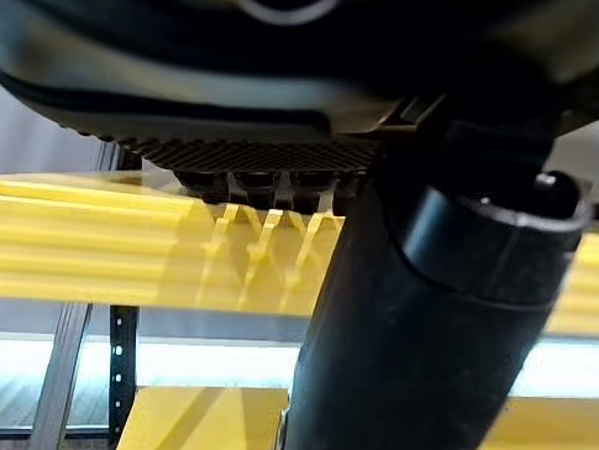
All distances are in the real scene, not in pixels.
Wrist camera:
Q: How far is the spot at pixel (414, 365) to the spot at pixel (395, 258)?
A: 0.020 m.
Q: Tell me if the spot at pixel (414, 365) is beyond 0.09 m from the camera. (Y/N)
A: N.
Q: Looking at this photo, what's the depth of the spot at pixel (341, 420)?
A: 0.074 m.
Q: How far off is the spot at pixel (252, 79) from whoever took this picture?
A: 0.054 m.
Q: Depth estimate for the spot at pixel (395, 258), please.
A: 0.063 m.
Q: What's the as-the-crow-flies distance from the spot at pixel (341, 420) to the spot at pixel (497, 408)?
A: 0.029 m.
